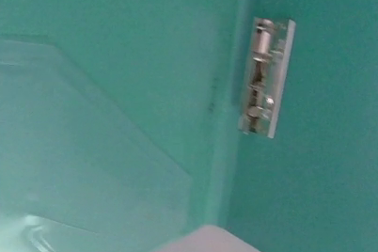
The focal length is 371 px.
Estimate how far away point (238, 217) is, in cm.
35.7
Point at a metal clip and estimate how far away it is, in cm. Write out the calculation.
Position in the image: (267, 76)
Opposite edges: (256, 133), (274, 24)
Span in pixels = sqrt((274 - 256)^2 + (133 - 24)^2) = 110 px
Physical span ≈ 9.3 cm
Distance = focal length * physical span / span in pixels = 371 * 9.3 / 110 = 31.4 cm
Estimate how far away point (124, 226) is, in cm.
28.6
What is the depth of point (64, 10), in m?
0.21
